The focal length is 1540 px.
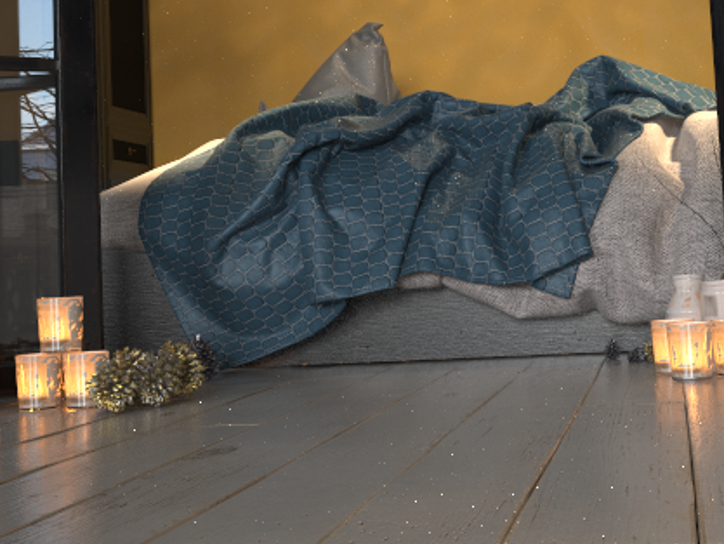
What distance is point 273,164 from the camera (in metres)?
3.66

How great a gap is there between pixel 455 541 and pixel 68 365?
1598 millimetres

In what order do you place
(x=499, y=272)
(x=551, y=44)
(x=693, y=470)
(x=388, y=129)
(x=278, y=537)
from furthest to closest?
(x=551, y=44), (x=388, y=129), (x=499, y=272), (x=693, y=470), (x=278, y=537)

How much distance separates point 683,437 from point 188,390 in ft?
3.89

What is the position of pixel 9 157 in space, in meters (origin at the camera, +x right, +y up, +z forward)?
(-0.69, 0.23, 3.07)

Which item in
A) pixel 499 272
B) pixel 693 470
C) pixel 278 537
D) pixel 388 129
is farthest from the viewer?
pixel 388 129

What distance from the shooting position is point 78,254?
124 inches

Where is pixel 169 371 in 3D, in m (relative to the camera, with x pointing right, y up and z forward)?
(-0.33, -0.17, 2.71)

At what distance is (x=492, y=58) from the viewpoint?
567 centimetres

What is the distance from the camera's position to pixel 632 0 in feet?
18.2

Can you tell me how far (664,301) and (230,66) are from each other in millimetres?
2964

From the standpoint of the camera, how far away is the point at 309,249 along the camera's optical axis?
3439 millimetres

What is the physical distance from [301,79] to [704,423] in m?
3.97

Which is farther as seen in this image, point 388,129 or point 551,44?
point 551,44

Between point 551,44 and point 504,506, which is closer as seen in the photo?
point 504,506

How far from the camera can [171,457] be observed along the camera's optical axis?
198 cm

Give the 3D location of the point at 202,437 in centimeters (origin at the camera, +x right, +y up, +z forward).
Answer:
(-22, -23, 222)

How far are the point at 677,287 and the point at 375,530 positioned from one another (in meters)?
1.66

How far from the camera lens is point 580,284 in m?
3.33

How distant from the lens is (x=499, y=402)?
2474mm

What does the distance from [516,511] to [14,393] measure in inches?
72.1

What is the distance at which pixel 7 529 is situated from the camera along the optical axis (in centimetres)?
149

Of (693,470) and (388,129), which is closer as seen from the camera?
(693,470)
